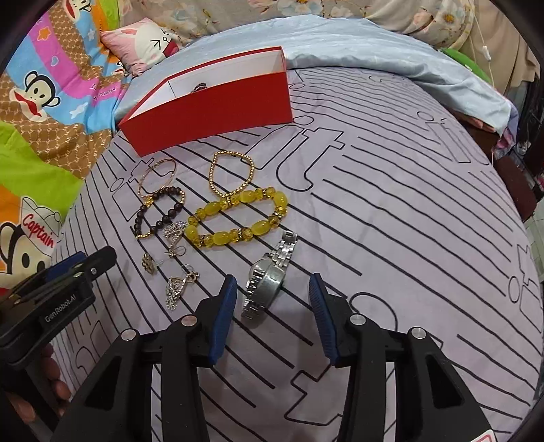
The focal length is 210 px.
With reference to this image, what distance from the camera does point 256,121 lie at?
22.2cm

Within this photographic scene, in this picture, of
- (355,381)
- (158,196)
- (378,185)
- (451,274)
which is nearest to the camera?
(355,381)

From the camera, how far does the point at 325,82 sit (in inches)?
10.81

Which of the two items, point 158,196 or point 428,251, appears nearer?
point 428,251

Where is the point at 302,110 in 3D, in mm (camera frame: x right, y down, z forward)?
(37, -150, 236)

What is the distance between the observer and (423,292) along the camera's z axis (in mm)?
113

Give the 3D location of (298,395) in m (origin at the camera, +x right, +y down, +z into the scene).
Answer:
(0.015, 0.100, 0.097)

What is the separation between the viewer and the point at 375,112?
21.6cm

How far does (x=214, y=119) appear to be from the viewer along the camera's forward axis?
0.711ft

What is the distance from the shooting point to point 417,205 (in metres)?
0.14

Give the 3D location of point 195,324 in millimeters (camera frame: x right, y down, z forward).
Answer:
(-30, 38, 73)

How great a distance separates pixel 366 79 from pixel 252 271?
0.36 meters

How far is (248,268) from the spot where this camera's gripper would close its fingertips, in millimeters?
27

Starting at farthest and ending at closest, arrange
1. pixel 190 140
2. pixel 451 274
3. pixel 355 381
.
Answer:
1. pixel 190 140
2. pixel 451 274
3. pixel 355 381

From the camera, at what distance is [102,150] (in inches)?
14.06

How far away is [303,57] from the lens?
0.30 metres

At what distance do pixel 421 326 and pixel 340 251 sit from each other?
3.14 inches

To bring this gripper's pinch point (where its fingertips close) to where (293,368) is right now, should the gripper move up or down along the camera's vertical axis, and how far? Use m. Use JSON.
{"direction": "down", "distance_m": 0.048}

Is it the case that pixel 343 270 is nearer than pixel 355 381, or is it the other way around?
pixel 355 381

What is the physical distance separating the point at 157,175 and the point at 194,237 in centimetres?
11.9

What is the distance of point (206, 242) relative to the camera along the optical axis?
15.9 cm

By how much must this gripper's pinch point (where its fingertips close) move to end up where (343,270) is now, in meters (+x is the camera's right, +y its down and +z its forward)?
(0.046, -0.009, 0.004)

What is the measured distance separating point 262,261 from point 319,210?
2.29 inches

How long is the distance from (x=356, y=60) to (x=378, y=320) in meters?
0.44

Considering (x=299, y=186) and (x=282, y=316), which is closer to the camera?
(x=282, y=316)

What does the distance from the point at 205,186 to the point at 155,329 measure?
0.450 feet

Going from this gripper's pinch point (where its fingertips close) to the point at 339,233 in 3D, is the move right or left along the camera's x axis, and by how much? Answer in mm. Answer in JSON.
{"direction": "right", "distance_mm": 47}
